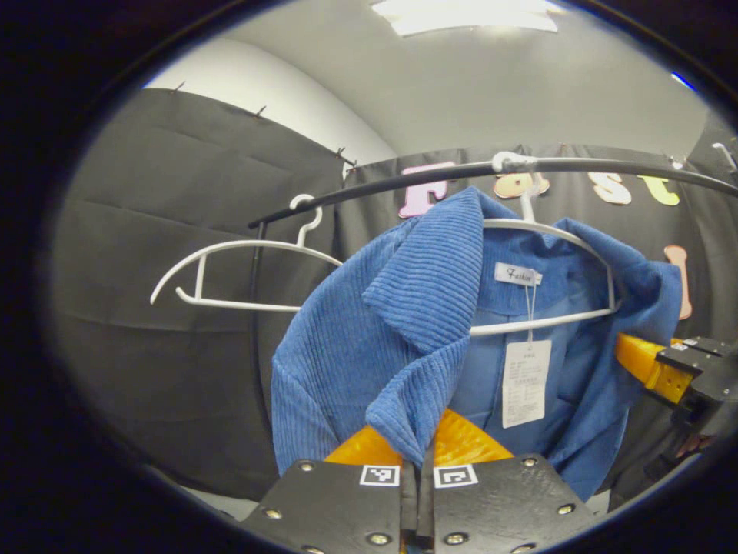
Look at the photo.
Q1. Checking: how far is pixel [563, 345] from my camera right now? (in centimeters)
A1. I'd estimate 18.4 cm.

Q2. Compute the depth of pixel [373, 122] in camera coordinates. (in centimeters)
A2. That's 211.8 cm.

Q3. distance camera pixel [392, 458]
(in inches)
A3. Depth: 3.1 in.

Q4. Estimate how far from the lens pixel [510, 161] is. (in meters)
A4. It's roughly 0.195 m from the lens.

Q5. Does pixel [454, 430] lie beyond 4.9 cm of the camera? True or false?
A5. true

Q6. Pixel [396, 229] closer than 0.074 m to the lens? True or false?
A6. false

